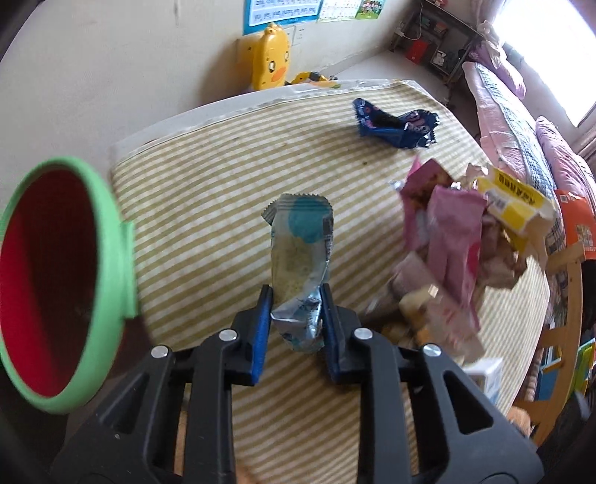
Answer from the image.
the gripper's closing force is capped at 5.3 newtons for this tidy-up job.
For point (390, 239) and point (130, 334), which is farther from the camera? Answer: point (390, 239)
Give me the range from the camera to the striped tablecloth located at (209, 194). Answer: 17.6 cm
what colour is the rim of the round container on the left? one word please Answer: green
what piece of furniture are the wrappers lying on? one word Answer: table
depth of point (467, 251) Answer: 12.2 cm
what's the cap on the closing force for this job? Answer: 5.3 newtons
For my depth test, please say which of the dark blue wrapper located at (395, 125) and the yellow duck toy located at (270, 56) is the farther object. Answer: the yellow duck toy
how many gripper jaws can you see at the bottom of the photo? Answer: two jaws
